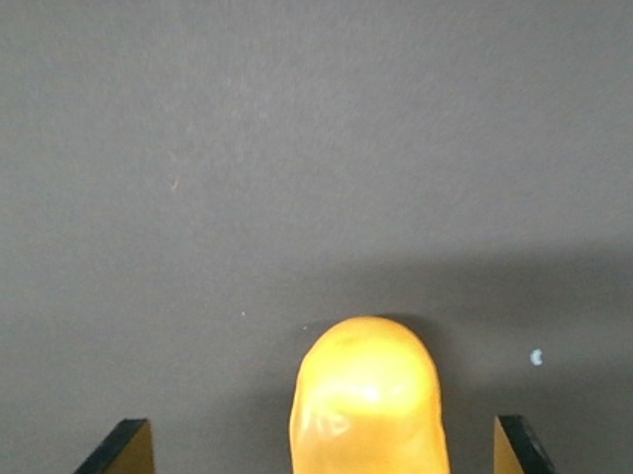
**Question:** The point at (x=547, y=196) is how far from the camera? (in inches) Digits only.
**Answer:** 9.0

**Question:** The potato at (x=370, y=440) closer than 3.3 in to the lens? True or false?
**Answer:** False

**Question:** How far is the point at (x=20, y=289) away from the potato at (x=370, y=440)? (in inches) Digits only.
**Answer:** 6.5

